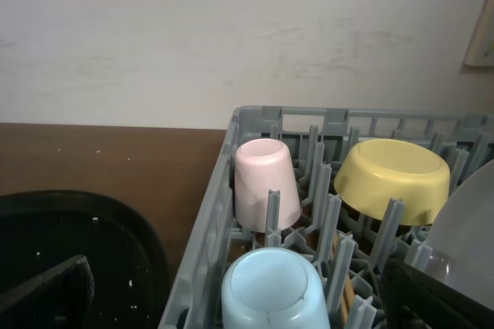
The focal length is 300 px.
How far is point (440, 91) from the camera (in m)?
0.552
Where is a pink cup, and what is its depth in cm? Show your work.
Pixel: (263, 167)
Edge pixels: (234, 189), (294, 180)
Size in pixels = sqrt((294 - 234)^2 + (189 - 180)^2) = 61 px
Actual size ≈ 6.5 cm
Distance = focal length * actual size / size in pixels = 300 * 6.5 / 61 = 32.0 cm
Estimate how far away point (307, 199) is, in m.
0.388
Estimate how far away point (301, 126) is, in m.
0.474
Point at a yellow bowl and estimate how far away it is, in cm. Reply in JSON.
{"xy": [390, 169], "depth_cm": 29.3}
